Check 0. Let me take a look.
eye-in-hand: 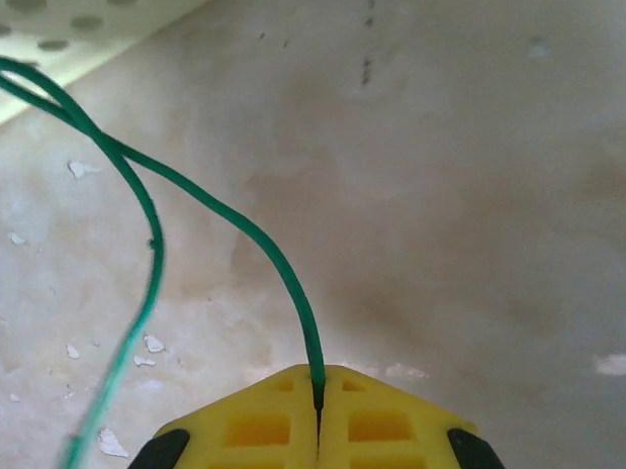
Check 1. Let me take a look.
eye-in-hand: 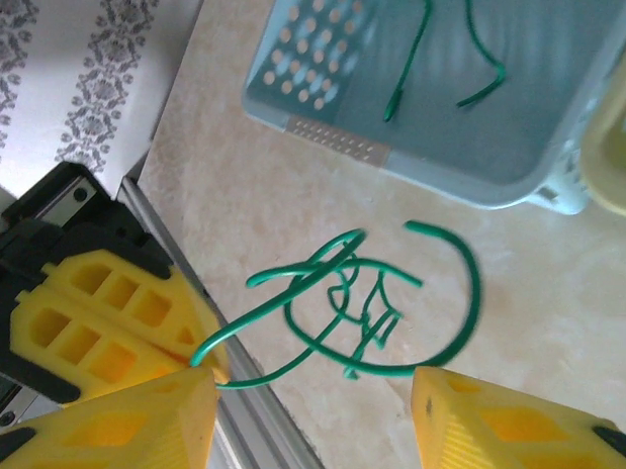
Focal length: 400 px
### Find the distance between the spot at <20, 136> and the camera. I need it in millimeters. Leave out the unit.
568

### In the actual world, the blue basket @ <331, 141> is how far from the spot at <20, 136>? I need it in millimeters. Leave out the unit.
575

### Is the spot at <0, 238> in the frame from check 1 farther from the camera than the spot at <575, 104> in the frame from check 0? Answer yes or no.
Yes

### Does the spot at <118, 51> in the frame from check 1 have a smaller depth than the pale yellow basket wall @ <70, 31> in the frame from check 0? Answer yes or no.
No

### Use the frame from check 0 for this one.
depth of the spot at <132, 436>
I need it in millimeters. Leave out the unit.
160

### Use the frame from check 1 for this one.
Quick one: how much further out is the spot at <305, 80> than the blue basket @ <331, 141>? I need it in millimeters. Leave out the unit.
91

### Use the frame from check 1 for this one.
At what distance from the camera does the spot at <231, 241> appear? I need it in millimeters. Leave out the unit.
406

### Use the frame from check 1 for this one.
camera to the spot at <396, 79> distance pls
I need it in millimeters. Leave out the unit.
280

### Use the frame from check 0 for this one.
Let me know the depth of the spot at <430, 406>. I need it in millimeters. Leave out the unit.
71

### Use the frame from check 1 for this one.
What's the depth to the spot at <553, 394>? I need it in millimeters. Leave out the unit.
187

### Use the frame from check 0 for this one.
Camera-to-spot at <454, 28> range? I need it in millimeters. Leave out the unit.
95

